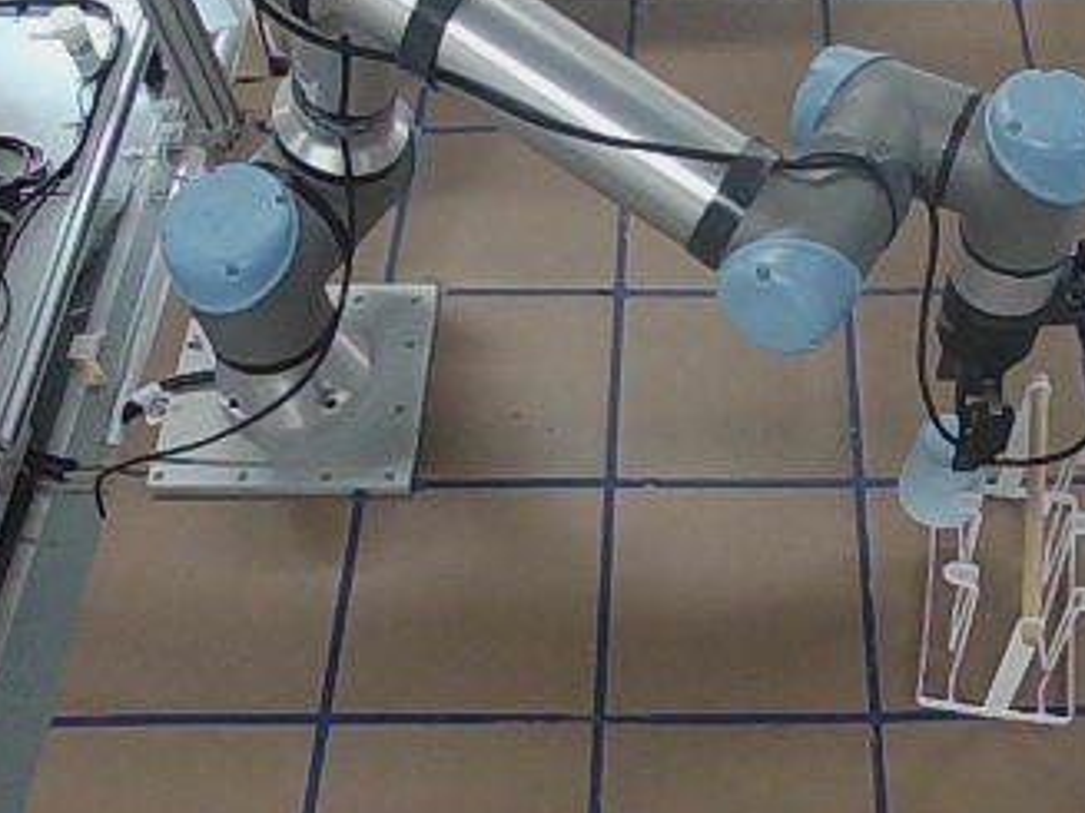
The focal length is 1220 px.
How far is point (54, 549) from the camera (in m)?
2.057
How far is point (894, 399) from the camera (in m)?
1.226
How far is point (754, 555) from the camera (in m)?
1.141
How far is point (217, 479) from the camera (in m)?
1.176
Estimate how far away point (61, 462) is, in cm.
215.4
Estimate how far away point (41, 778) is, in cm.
103.2
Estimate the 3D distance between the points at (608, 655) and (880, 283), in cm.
50.8
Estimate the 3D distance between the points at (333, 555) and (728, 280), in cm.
59.0
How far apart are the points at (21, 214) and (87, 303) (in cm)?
18.6
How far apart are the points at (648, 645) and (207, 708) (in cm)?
38.6
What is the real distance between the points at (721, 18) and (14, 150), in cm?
156.0
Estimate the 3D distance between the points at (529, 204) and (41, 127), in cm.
152.6
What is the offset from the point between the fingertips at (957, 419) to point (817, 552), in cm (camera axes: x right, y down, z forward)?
-10.5, 11.0, 13.6
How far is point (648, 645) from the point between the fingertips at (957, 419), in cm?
33.4
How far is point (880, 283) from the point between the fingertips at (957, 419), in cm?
34.3
